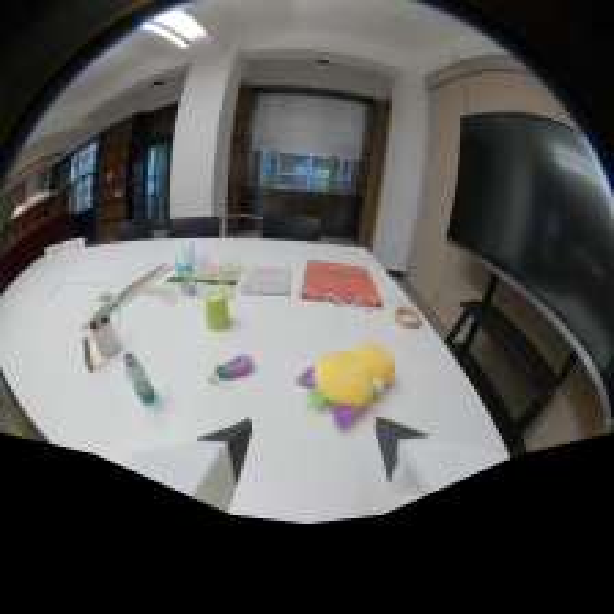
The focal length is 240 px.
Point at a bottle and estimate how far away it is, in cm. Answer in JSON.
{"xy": [135, 371], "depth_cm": 34.6}
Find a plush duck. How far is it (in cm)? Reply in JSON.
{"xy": [344, 379], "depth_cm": 41.5}
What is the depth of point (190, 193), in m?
2.248
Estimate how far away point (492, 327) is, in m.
1.018
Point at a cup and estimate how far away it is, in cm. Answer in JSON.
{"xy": [215, 302], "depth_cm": 59.1}
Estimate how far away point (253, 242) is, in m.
1.403
